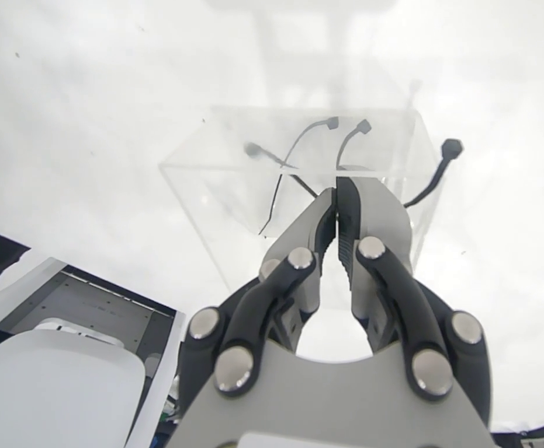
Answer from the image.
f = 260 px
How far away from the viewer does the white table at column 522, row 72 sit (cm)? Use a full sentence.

The white table at column 522, row 72 lies at roughly 6.6 cm from the camera.

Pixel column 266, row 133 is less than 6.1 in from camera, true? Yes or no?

yes

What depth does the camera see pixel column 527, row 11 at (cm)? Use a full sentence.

The distance from the camera to pixel column 527, row 11 is 5.5 cm.

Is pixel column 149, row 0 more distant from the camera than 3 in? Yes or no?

yes

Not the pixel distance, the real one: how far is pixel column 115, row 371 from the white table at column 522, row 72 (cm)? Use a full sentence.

The direct distance between pixel column 115, row 371 and the white table at column 522, row 72 works out to 43.9 cm.

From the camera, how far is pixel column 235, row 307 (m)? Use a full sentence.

Looking through the camera, pixel column 235, row 307 is about 0.087 m away.

